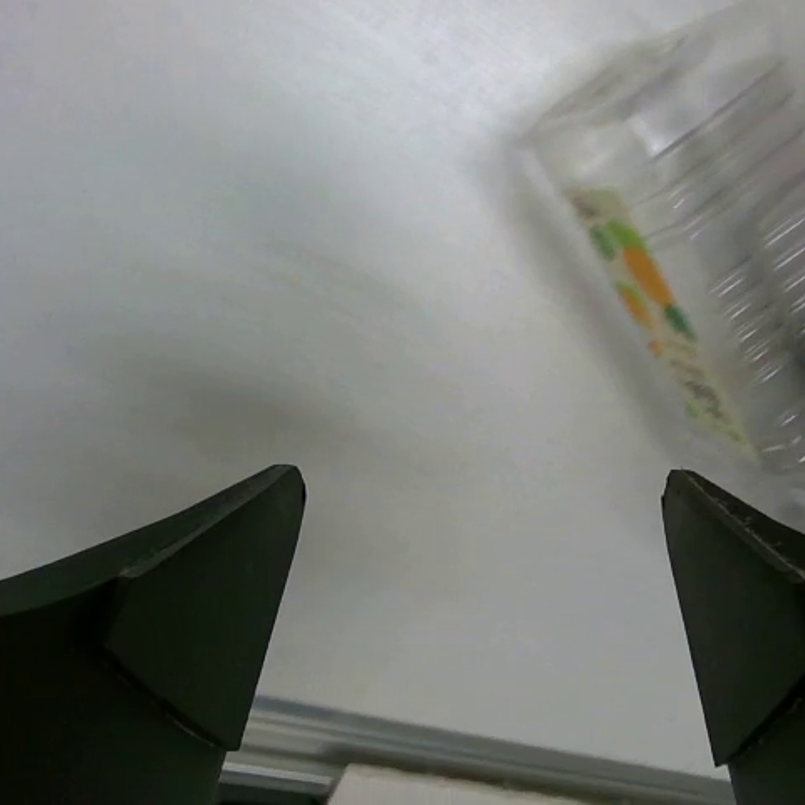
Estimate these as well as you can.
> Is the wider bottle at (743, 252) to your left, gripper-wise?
nope
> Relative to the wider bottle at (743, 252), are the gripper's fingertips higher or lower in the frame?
lower
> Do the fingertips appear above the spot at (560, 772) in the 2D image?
yep
